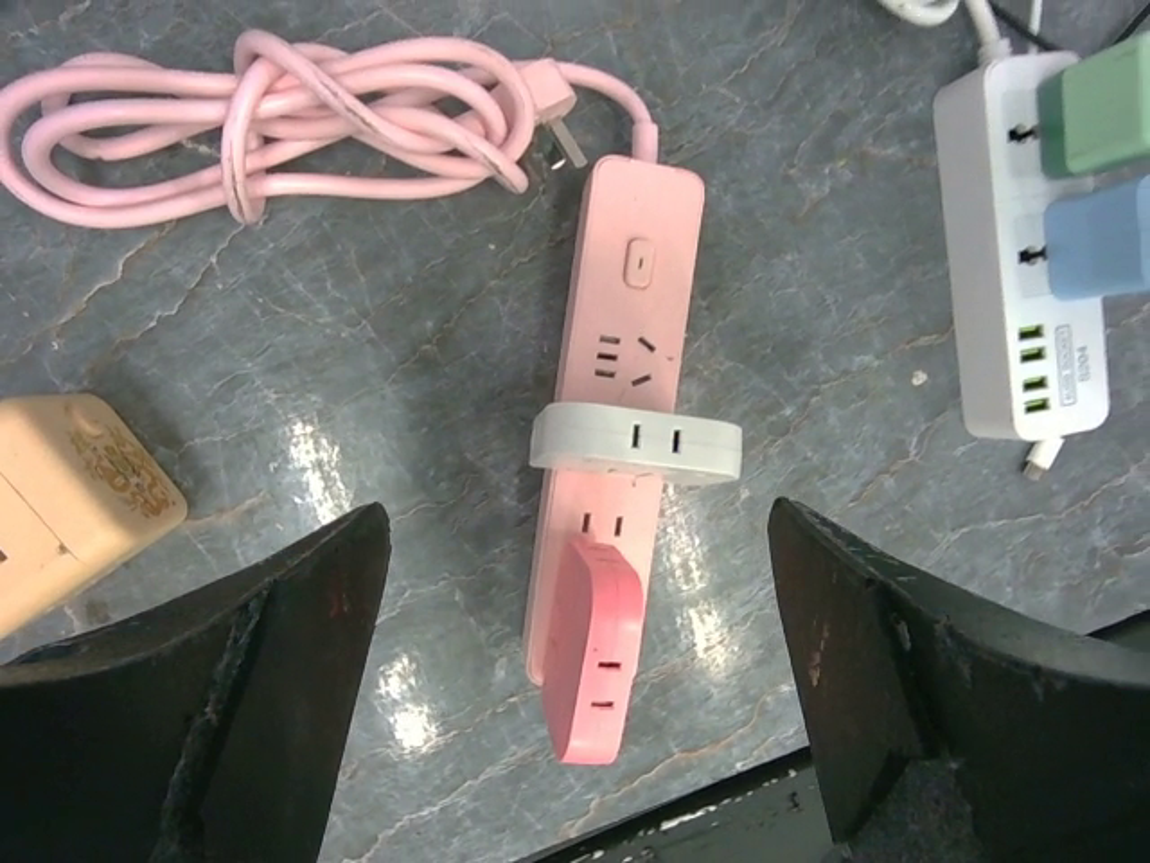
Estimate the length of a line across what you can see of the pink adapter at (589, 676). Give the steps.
Real size ≈ 6.8 cm
Endpoints: (577, 762), (608, 545)
Size in pixels = √((608 - 577)² + (762 - 545)²) = 219 px
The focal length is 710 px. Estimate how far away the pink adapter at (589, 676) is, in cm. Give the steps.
Distance from the camera = focal length × real size / size in pixels = 710 × 6.8 / 219 = 22.0 cm
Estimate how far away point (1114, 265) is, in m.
0.265
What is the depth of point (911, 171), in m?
0.309
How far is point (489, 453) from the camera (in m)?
0.285
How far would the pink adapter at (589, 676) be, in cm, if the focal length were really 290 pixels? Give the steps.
Distance from the camera = focal length × real size / size in pixels = 290 × 6.8 / 219 = 9.0 cm
